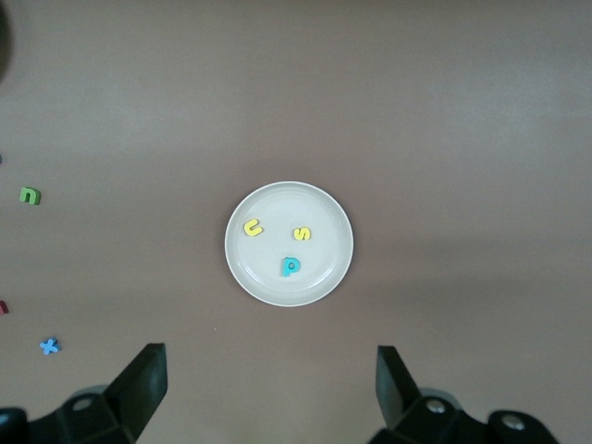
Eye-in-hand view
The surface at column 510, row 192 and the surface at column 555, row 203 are 3.0 inches apart.
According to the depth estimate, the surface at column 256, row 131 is 21.6 inches from the camera.
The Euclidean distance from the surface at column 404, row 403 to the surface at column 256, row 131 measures 19.2 inches.
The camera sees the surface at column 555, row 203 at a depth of 22.4 inches.
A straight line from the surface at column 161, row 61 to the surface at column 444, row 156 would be 17.9 inches long.
